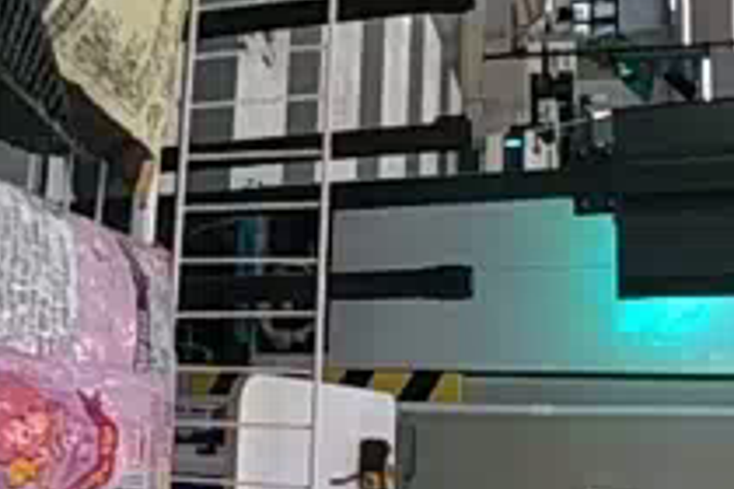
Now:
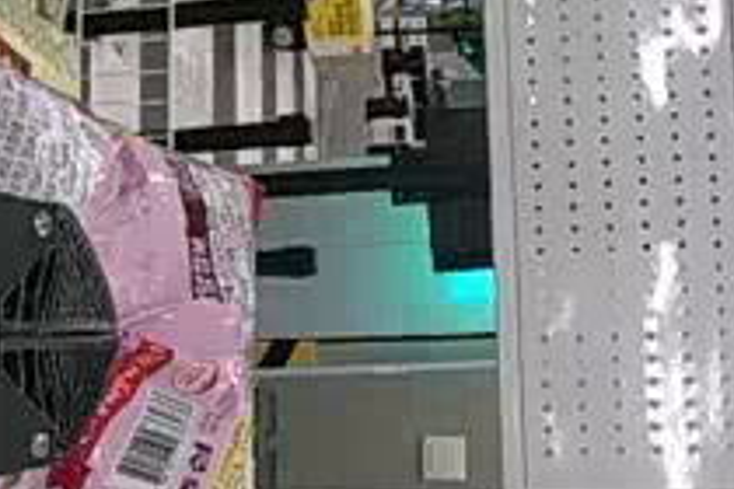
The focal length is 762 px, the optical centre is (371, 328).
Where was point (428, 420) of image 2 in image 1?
[589, 473]
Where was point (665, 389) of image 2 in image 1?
out of view
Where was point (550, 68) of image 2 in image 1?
out of view
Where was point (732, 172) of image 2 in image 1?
out of view
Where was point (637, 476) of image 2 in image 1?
out of view
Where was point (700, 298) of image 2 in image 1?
out of view
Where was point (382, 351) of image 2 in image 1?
[539, 389]
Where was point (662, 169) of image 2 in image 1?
out of view
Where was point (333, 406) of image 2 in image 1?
[480, 450]
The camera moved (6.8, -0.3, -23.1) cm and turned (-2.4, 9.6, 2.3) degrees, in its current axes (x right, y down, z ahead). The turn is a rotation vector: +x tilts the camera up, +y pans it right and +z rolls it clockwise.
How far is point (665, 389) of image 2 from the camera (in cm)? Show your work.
In image 1: out of view, so can't triangulate
Estimated depth ≈ 52.6 cm
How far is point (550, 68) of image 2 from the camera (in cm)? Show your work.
In image 1: out of view, so can't triangulate
Estimated depth ≈ 55.9 cm
